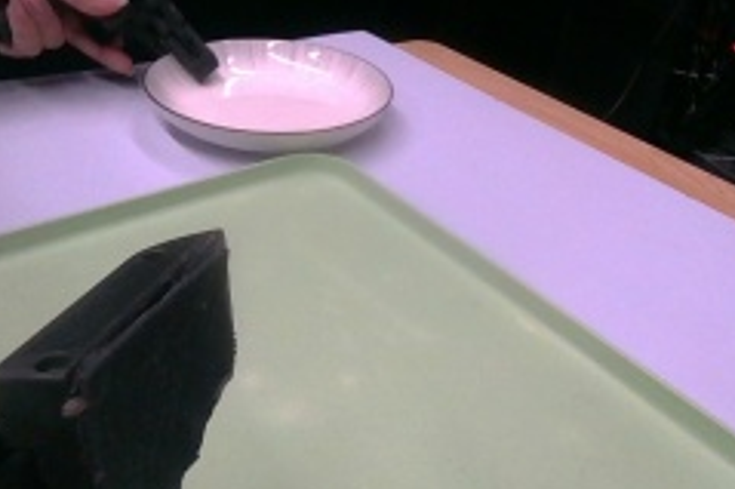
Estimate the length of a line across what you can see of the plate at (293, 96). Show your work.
Actual size ≈ 17.6 cm
Opposite edges: (152, 96), (392, 96)
Size in pixels = 392 - 152 = 240 px
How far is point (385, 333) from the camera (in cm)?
33.0
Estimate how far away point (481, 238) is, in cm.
41.5
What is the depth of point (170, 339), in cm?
7.4
